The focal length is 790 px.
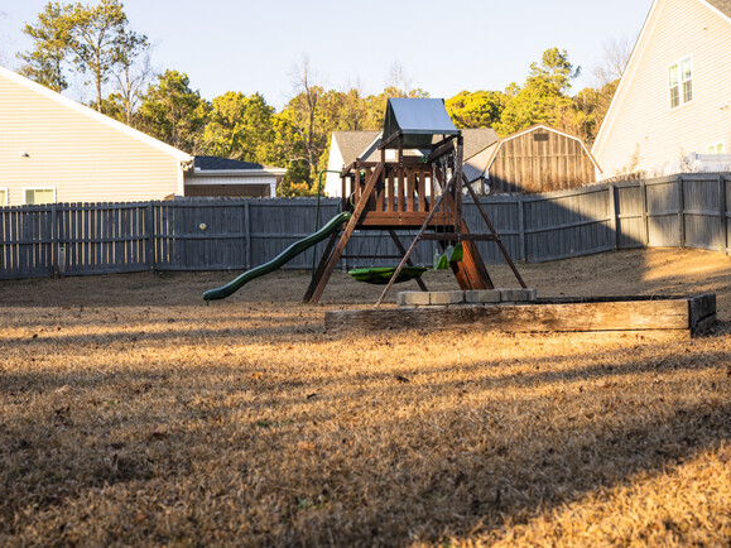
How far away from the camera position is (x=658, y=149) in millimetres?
24456

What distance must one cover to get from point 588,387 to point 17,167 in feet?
71.8

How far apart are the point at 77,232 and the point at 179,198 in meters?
2.78

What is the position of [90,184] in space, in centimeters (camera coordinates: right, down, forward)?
(-816, -264, 2329)

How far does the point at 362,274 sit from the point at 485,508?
7.09 meters

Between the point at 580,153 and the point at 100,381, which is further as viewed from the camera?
the point at 580,153

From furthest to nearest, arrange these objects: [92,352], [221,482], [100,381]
[92,352] → [100,381] → [221,482]

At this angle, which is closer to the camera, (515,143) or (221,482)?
(221,482)

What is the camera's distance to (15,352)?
6.28 meters

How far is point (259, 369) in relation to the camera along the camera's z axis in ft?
18.3

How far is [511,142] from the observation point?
108 feet

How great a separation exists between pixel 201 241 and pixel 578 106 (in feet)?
128

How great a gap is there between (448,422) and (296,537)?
4.76 feet

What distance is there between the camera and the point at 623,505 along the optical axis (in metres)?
2.74

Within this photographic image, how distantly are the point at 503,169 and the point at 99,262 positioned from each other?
1887 centimetres

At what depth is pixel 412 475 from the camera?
3.07 m

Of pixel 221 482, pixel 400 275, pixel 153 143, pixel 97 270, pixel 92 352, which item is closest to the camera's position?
pixel 221 482

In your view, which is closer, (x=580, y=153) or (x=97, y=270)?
(x=97, y=270)

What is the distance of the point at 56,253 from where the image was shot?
19.1 meters

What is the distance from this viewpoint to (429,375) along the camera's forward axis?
5215mm

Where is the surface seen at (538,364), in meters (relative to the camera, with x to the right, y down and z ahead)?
(1.23, 0.64, 5.62)

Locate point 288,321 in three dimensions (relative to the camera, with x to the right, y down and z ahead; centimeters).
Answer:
(-88, 54, 896)

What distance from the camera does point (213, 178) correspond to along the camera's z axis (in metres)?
26.6
